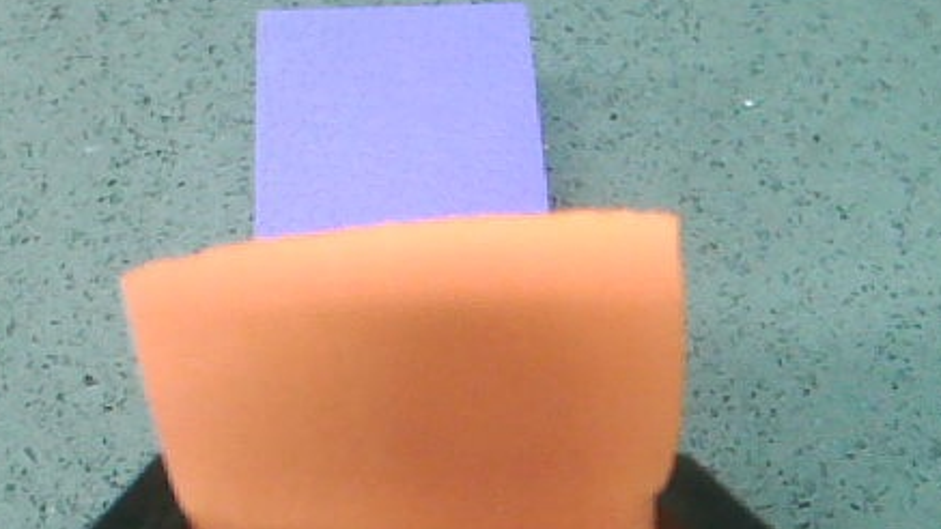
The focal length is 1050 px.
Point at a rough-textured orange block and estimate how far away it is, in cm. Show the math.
Pixel: (416, 420)
Edges: (192, 528), (651, 528)
Size in the image = 651 - 192 = 459 px
Actual size ~ 4.5 cm
Distance from the camera = focal length * actual size / size in the image = 1050 * 4.5 / 459 = 10.3 cm
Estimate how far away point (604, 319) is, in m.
0.104
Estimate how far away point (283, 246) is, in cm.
10.2
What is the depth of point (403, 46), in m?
0.231
